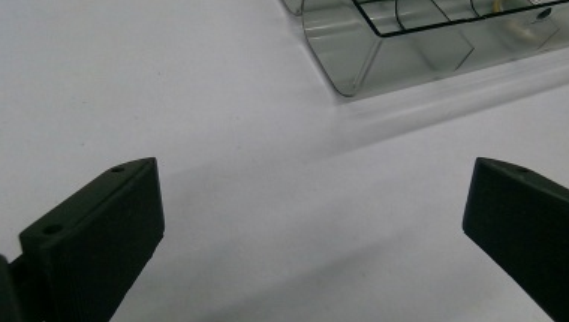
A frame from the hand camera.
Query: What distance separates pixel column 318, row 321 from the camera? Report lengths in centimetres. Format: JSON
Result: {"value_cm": 11.1}
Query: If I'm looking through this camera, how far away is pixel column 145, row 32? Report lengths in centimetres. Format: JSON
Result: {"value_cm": 16.9}
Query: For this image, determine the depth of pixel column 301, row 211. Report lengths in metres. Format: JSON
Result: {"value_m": 0.131}
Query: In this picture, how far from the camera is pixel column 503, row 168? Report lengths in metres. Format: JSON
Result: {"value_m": 0.076}
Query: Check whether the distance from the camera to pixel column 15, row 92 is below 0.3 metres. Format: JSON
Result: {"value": true}
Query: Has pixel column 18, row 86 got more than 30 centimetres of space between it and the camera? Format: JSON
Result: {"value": false}
